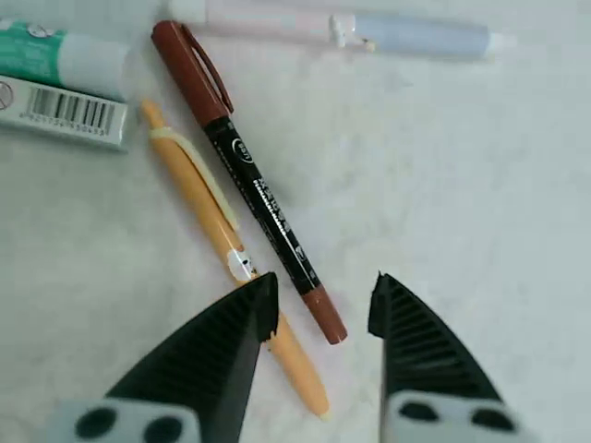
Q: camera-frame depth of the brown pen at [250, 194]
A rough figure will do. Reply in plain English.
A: It's roughly 174 mm from the lens.
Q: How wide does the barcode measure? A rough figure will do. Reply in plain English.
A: 11 mm
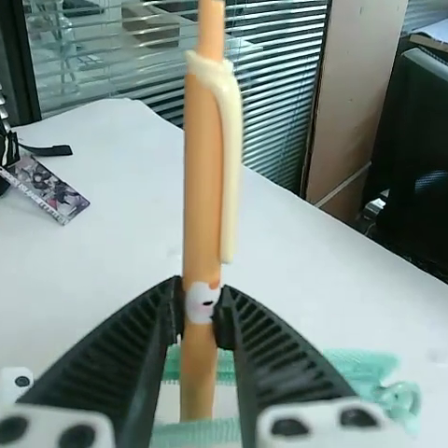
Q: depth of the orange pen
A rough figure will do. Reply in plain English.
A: It's roughly 114 mm from the lens.
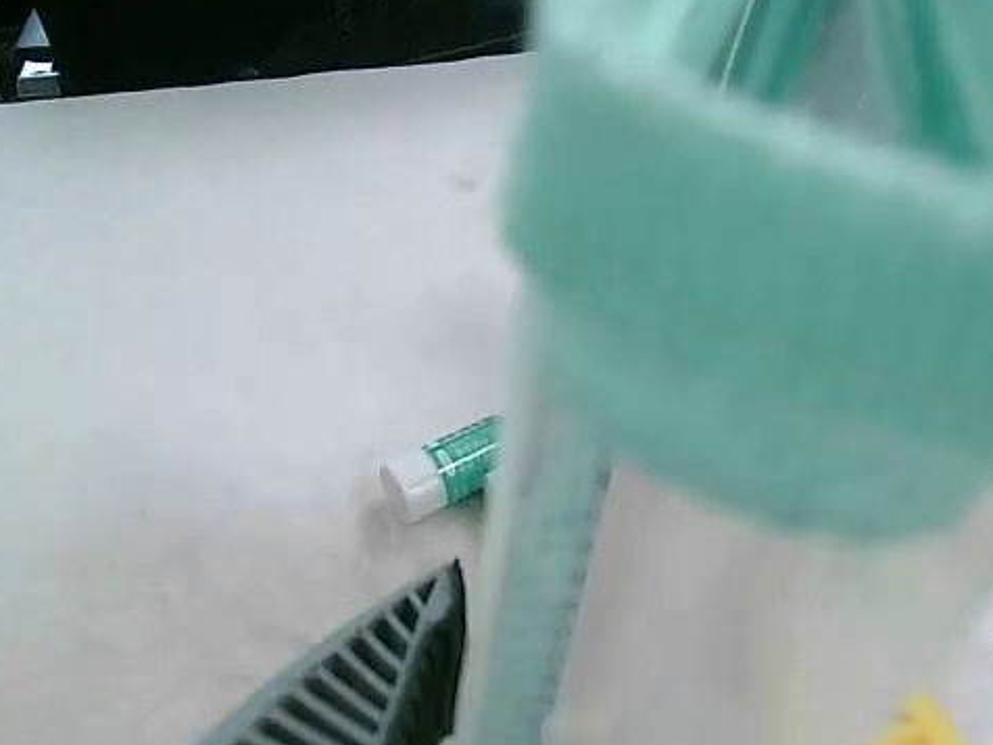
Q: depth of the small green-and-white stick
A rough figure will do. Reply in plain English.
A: It's roughly 278 mm from the lens.
